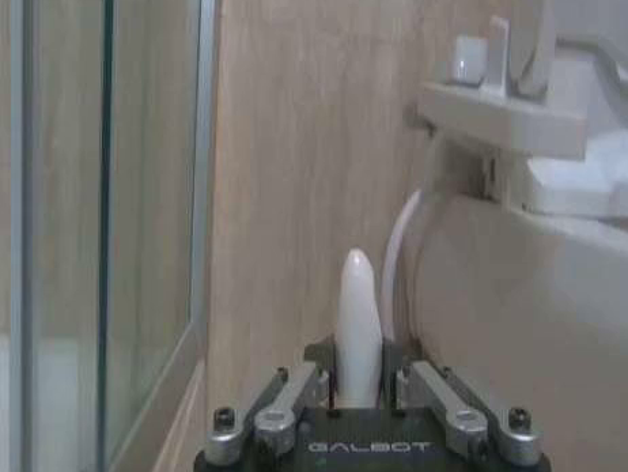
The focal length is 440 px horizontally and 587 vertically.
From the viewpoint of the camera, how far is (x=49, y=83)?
0.360 meters

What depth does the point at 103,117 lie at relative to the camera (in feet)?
1.335

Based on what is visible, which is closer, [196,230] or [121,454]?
[121,454]

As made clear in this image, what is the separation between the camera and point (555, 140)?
0.319 meters

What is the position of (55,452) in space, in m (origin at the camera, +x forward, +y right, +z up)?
(0.389, -0.220, -0.138)

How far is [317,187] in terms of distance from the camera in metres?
0.777

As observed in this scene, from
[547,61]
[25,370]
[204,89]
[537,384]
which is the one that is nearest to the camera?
[25,370]

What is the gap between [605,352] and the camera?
33.8 centimetres

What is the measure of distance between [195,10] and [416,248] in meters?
0.455

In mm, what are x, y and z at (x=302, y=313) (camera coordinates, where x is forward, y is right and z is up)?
(795, -20, -105)

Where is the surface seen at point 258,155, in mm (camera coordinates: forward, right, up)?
(770, -96, 105)

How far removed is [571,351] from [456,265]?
0.196 m

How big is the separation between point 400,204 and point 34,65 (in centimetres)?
57.7

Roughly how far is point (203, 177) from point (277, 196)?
0.129 meters

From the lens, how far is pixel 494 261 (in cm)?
47.9

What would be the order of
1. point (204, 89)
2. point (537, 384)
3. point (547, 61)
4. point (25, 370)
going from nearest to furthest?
point (25, 370) → point (537, 384) → point (547, 61) → point (204, 89)

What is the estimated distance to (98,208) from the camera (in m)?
0.409

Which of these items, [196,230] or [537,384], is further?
[196,230]

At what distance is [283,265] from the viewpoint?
0.787m

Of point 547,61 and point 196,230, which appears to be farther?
point 196,230

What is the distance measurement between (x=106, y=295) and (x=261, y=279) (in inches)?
15.04

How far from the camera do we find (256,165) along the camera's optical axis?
2.531 ft

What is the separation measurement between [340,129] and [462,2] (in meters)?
0.282
